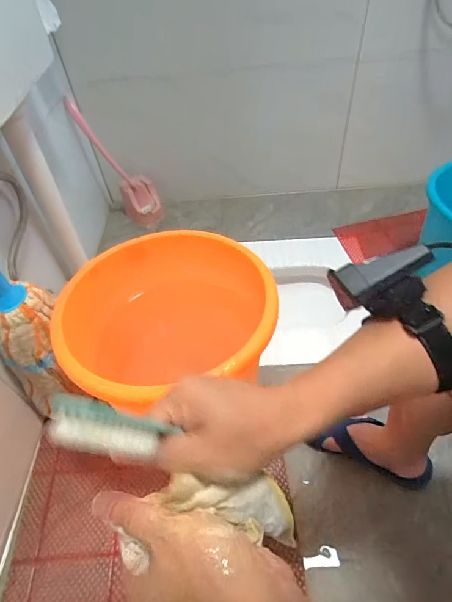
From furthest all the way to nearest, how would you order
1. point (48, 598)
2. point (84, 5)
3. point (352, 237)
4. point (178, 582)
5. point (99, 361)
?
1. point (352, 237)
2. point (84, 5)
3. point (99, 361)
4. point (48, 598)
5. point (178, 582)

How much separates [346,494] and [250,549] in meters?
0.557

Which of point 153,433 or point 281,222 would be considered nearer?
point 153,433

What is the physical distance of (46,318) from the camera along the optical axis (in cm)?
65.7

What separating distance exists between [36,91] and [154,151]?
0.486m

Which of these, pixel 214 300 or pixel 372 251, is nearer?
pixel 214 300

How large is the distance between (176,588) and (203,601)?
0.66 inches

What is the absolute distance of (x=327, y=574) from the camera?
0.616m

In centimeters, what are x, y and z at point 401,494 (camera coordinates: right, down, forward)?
(32.2, 35.5, 68.9)

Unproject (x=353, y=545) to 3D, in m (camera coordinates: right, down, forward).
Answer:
(0.220, 0.420, 0.644)

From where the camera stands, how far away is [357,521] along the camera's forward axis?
0.668 metres

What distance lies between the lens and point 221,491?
10.05 inches

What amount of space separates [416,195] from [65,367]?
4.222 ft

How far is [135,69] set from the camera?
1129mm

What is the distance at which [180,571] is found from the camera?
20.6 cm

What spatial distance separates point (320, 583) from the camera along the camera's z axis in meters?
0.608

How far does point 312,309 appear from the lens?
49.21 inches

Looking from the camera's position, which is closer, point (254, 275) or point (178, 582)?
point (178, 582)

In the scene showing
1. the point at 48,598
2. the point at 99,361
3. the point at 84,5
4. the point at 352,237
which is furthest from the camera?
the point at 352,237

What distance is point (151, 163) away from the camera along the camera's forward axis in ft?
4.533

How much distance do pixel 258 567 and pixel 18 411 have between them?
2.135 feet

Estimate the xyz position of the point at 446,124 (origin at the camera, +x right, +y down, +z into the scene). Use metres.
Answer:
(0.670, -0.534, 1.139)

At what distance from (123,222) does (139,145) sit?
273 millimetres
